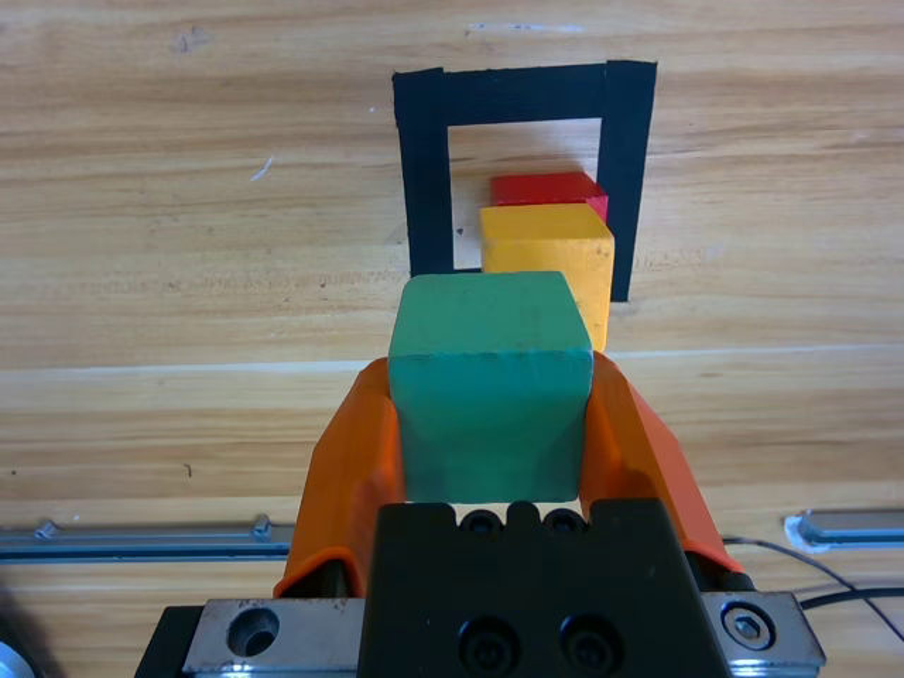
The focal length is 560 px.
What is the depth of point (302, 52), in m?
0.213
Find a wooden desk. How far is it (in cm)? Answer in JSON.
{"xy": [171, 212], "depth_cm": 24.4}
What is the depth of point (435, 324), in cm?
11.9
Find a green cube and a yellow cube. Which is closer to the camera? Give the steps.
Green cube: pixel (490, 379), depth ~ 11.2 cm
Yellow cube: pixel (550, 260), depth ~ 16.9 cm
Depths: 11.2 < 16.9
Closer to the camera: green cube
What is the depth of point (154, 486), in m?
0.325
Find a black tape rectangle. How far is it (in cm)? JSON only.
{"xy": [425, 170], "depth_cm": 23.4}
